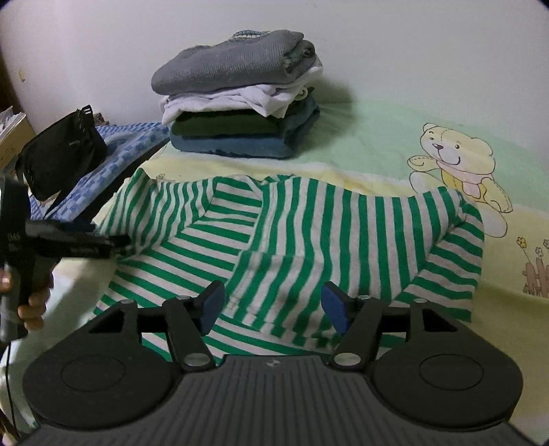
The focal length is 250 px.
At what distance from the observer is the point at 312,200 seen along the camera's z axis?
0.25 m

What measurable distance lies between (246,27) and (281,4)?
94 millimetres

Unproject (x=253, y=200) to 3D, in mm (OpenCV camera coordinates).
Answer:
(-21, -24, 304)

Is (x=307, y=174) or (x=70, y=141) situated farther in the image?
(x=70, y=141)

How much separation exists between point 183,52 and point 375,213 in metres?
0.39

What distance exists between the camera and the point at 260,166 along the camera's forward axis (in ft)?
1.23

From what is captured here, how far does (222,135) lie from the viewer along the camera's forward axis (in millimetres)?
377

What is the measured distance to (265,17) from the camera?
0.39 meters

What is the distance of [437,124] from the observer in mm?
390

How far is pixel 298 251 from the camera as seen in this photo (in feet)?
0.76

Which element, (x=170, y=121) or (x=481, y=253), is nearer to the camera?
(x=481, y=253)

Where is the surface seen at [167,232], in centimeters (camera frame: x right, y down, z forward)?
(-12.9, 1.4, 29.8)

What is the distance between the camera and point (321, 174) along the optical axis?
1.122 feet

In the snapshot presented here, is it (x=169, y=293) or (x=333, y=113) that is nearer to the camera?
(x=169, y=293)

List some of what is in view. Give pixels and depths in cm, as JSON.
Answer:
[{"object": "black bag", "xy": [58, 158], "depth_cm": 44.9}, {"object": "bed", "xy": [377, 151], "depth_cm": 36.3}, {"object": "blue checked cloth", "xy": [130, 144], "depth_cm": 56.1}, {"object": "green-and-white striped shirt", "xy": [309, 233], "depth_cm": 23.9}]

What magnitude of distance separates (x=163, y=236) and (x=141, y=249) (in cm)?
3.4

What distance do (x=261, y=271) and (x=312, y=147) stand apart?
0.24m

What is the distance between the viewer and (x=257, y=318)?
20.1 centimetres
